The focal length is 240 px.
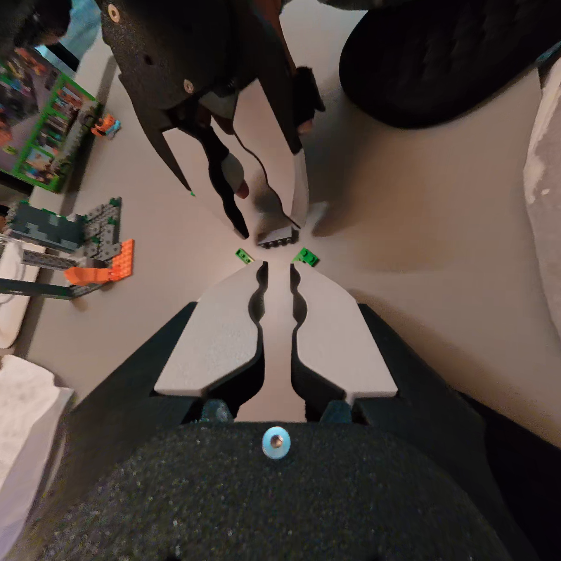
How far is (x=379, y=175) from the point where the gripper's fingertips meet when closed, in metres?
0.113

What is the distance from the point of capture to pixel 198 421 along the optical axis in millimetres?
62

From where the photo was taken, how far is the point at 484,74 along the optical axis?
152 mm

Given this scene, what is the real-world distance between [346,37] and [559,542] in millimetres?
370

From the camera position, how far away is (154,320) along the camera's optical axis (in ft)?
0.813

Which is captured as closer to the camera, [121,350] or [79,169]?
[121,350]

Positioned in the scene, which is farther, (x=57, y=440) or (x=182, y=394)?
(x=57, y=440)

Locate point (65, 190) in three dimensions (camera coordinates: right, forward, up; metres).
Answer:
(-0.387, 0.423, 0.161)

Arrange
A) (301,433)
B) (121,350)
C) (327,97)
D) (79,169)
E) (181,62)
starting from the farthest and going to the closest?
(79,169) > (121,350) > (327,97) > (181,62) > (301,433)

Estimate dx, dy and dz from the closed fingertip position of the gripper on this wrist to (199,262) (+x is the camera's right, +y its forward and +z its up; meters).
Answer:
(-0.082, 0.097, 0.009)

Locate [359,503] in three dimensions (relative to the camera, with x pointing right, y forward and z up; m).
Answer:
(0.014, 0.041, -0.039)

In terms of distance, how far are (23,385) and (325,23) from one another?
1.827 ft

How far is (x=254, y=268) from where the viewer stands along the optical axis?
11.7 cm

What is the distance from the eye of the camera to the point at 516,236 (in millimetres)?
138

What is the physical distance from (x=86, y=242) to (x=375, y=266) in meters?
0.387

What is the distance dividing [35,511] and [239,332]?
0.379m

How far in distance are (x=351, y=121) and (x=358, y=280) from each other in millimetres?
142

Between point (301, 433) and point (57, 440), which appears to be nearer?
point (301, 433)

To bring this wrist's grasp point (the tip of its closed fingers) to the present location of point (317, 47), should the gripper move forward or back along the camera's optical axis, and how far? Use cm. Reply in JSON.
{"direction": "forward", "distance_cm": 9.9}

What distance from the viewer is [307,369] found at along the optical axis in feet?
0.225

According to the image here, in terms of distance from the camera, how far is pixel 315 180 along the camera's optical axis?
0.206 m

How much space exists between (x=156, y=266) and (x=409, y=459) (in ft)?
0.922

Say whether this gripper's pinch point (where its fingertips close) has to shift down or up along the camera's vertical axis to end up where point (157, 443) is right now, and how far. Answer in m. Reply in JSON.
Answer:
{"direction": "down", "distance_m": 0.043}

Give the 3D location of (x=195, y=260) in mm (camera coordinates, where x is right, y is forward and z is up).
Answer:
(-89, 244, 21)

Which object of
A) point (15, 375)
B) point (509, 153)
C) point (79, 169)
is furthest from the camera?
point (79, 169)

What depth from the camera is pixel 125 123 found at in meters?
0.387

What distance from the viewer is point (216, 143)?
16.1 centimetres
